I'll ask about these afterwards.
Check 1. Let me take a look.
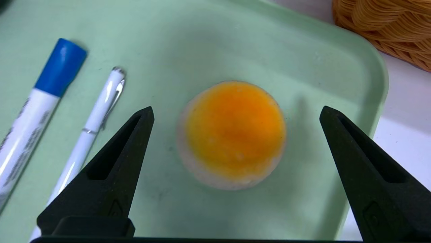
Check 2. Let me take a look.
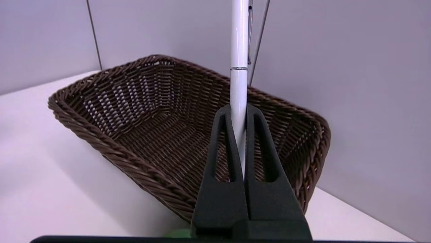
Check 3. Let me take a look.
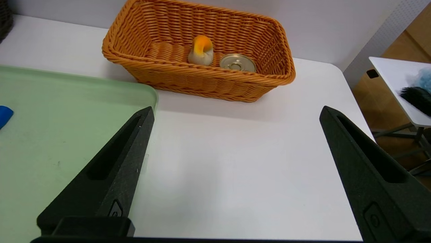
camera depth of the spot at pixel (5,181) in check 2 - 26.9 cm
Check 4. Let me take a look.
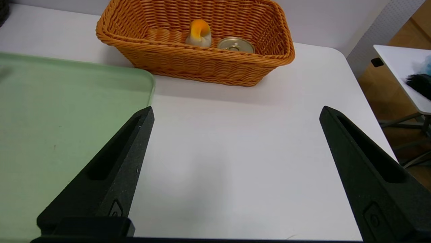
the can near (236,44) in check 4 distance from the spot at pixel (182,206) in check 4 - 28.5 cm
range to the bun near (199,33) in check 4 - 38.8 cm
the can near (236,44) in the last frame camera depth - 39.3 cm
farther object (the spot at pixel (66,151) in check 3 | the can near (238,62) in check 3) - the can near (238,62) in check 3
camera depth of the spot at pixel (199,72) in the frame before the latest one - 31.3 cm
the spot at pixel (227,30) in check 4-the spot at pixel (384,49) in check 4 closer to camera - the spot at pixel (227,30) in check 4
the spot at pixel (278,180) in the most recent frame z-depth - 30.0 cm
